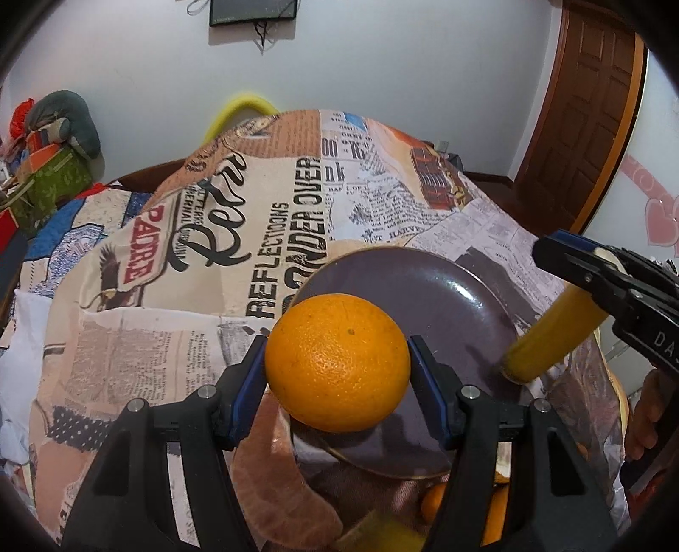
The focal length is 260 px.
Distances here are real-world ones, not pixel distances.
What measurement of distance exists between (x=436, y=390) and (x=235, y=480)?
115mm

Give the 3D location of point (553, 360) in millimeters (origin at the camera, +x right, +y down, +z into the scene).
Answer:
(135, 55, 117)

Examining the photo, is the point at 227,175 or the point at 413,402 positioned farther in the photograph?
the point at 227,175

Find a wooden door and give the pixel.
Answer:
(586, 106)

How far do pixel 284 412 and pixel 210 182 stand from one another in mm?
325

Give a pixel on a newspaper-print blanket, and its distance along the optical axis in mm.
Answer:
(212,255), 245 mm

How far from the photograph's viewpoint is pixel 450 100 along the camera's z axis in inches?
51.05

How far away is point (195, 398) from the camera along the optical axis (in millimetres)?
67

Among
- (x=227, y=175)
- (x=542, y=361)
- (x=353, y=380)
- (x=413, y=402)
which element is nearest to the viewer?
(x=353, y=380)

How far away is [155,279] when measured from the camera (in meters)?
0.200

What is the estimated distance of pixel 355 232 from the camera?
0.983 ft

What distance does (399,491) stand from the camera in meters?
0.117

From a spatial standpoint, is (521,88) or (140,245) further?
(521,88)

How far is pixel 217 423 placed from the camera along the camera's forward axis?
0.203 ft

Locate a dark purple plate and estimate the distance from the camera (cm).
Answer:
[425,293], 22.4 cm

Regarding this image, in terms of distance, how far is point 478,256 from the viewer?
273 millimetres

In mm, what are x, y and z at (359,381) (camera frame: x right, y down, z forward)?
(7, 37, 85)

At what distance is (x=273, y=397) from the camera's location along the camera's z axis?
0.459 ft

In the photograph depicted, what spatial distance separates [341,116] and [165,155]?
44.22 inches

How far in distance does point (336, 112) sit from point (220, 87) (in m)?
0.862

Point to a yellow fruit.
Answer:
(382, 535)
